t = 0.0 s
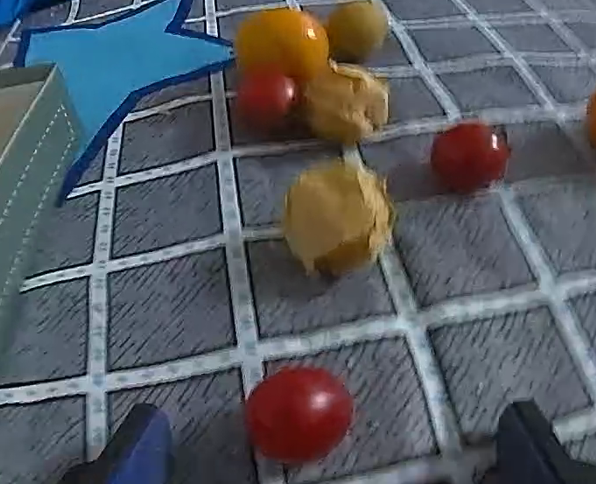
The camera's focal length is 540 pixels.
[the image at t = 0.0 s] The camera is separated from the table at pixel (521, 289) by 13.9 cm.
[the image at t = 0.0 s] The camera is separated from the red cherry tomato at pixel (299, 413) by 10.3 cm.
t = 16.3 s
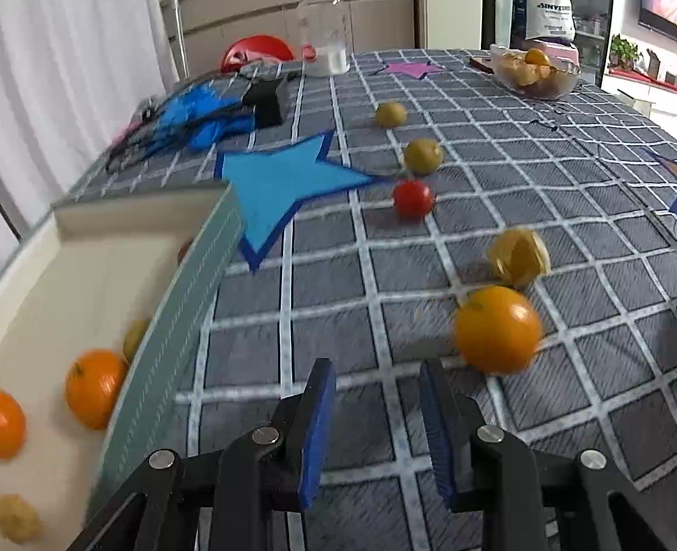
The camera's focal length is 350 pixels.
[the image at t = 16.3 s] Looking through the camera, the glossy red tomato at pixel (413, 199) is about 19.8 cm away.
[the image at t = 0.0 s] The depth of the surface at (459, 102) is 19.6 cm.
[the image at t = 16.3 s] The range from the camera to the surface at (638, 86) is 152.5 cm.
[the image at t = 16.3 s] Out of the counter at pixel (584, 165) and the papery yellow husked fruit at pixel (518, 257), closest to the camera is the papery yellow husked fruit.
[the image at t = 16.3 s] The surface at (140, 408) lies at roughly 11.5 cm from the camera.
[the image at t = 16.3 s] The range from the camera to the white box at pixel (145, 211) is 22.0 cm.
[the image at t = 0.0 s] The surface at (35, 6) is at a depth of 30.1 cm.
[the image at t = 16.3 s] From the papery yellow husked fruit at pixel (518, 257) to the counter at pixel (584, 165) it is 17.0 cm.
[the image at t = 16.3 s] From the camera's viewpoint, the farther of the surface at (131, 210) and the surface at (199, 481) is the surface at (131, 210).
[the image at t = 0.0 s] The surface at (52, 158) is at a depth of 17.6 cm.
